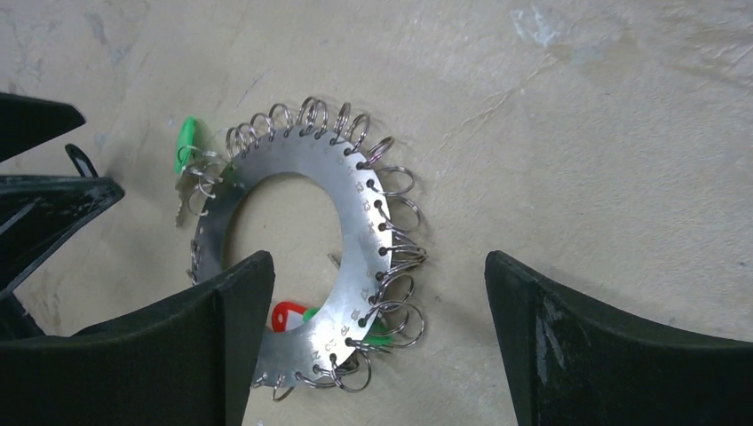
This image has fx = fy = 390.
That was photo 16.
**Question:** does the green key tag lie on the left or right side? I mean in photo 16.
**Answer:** left

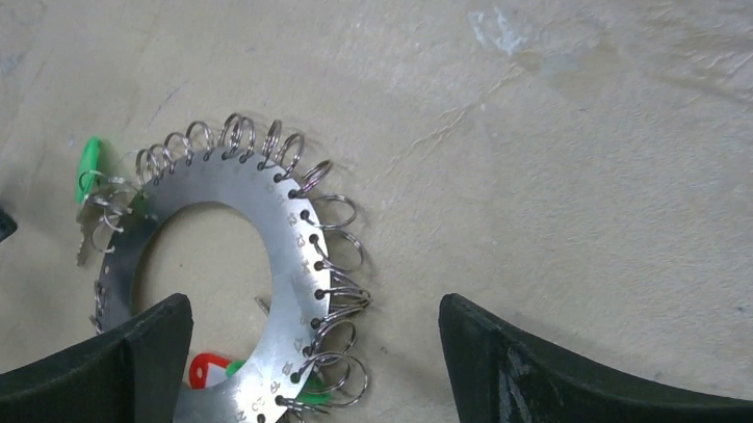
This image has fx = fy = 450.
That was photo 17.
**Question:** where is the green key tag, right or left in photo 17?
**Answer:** left

